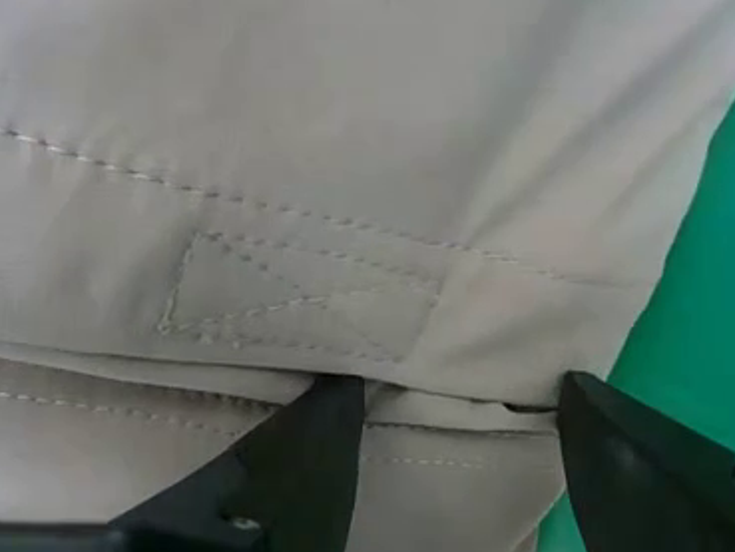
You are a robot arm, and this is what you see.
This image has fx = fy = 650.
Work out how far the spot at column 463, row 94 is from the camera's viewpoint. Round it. 4 in
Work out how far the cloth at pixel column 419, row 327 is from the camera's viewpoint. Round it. 4 in
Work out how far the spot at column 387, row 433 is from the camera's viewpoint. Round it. 4 in
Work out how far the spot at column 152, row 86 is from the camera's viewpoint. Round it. 4 in
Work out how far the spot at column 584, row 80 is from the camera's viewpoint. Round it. 4 in
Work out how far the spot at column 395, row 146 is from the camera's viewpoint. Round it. 4 in
